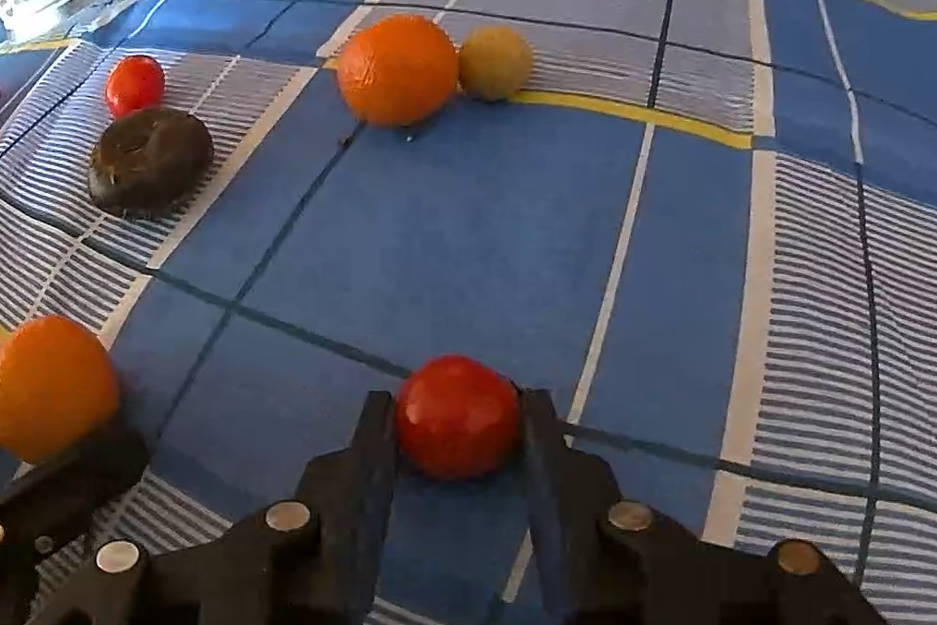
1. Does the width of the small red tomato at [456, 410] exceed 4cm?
No.
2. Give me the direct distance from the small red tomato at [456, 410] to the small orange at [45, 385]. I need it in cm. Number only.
9.9
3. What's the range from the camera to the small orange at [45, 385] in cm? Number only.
10.8
